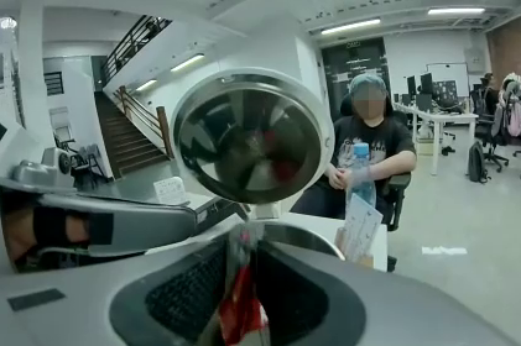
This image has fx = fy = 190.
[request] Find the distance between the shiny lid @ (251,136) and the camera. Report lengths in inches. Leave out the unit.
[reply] 5.3
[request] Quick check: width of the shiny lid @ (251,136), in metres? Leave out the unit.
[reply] 0.111
